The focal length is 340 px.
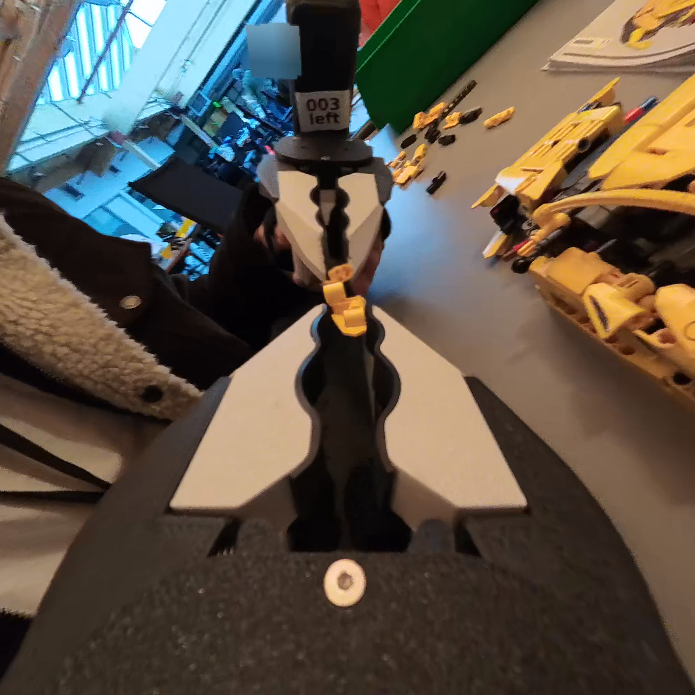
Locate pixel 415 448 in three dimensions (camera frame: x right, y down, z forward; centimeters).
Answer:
(1.5, 2.2, 7.4)

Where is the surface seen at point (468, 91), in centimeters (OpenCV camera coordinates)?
(14.8, -31.2, 41.8)

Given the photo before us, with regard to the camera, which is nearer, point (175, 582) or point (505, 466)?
point (175, 582)

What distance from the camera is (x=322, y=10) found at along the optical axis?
19.8cm

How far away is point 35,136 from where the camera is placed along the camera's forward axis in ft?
15.425

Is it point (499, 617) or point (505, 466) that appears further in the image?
point (505, 466)

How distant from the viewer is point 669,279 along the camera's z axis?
111mm

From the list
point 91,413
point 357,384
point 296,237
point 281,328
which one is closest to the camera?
point 296,237

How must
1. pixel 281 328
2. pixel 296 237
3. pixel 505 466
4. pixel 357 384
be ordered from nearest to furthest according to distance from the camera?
pixel 505 466
pixel 296 237
pixel 357 384
pixel 281 328

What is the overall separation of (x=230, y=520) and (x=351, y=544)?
0.407 ft

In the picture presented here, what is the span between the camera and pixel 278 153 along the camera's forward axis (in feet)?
0.791

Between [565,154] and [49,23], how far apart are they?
574.3cm

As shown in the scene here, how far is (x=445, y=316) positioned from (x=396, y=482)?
0.590ft

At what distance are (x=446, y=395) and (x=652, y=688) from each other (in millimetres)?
56

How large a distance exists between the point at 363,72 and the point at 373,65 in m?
0.015

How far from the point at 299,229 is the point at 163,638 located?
0.578 ft

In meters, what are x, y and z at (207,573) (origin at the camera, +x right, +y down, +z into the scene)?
(-0.021, 0.033, 0.051)

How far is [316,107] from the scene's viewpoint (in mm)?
249

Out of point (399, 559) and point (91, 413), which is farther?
point (91, 413)

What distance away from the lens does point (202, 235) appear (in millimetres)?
3779

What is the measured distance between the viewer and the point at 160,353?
285 millimetres

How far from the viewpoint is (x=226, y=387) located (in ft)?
0.299

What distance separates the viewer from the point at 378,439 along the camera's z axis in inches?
3.03
